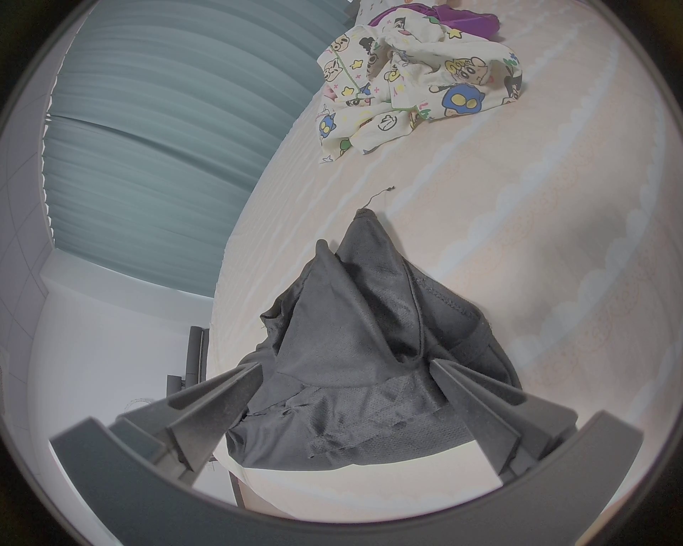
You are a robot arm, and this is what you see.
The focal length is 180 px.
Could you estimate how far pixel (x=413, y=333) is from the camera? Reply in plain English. 107 mm.
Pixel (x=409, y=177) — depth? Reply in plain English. Depth: 163 mm.
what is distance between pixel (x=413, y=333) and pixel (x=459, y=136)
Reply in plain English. Close to 177 mm.
